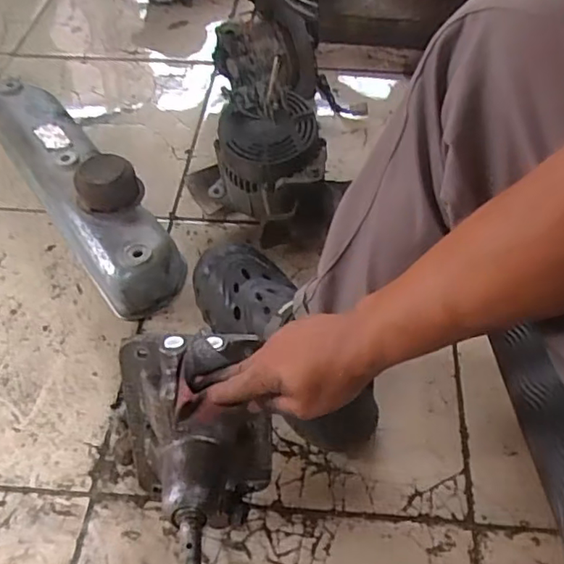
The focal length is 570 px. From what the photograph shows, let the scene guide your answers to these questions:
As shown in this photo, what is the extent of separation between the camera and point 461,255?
33.8cm

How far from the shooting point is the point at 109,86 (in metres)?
1.08

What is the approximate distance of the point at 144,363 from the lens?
51.9 cm

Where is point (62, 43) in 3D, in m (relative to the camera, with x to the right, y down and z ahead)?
(-0.431, -0.471, 1.148)

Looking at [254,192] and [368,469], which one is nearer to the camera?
[368,469]

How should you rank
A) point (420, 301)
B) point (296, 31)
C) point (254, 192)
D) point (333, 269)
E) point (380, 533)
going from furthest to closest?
point (296, 31)
point (254, 192)
point (380, 533)
point (333, 269)
point (420, 301)

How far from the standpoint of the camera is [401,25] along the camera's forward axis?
1073 mm

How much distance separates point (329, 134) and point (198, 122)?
22.4cm

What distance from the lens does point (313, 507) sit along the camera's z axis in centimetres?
61.3

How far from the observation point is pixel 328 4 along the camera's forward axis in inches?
41.10

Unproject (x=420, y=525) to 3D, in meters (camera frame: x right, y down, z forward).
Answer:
(0.145, 0.254, 0.597)

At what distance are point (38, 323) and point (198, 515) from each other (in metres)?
0.40

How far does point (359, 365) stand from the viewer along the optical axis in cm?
40.4

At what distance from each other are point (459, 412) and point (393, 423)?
0.08 metres

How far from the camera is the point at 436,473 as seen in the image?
0.63 meters

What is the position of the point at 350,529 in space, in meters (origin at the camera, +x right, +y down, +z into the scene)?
(0.072, 0.257, 0.597)

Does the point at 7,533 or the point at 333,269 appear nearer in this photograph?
the point at 333,269

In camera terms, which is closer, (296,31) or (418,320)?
(418,320)

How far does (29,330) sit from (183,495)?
1.249 feet

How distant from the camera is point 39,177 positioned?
834mm

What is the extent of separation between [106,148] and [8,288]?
0.956ft

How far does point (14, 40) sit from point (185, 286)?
707mm

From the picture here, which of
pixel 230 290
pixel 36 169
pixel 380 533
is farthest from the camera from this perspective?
pixel 36 169
